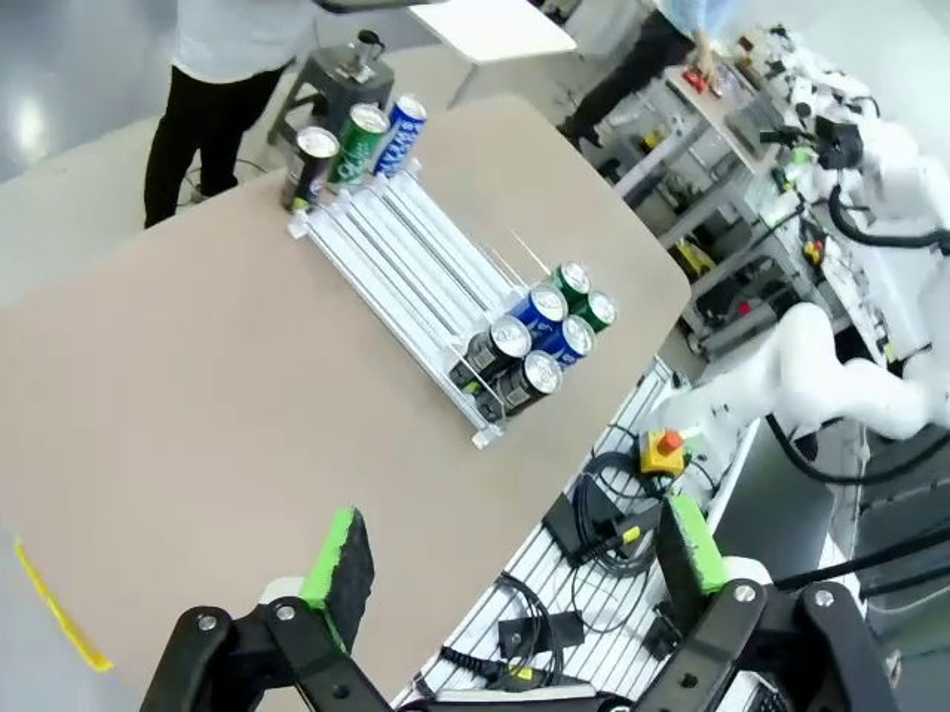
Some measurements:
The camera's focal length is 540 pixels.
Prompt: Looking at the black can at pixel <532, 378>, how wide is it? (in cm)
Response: about 4.8 centimeters

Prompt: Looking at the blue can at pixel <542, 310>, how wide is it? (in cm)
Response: about 5.7 centimeters

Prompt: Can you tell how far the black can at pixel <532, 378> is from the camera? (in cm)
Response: about 59.5 centimeters

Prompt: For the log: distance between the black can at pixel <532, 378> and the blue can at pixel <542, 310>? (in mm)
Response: about 87 millimeters

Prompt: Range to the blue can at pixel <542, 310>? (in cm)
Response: about 62.8 centimeters

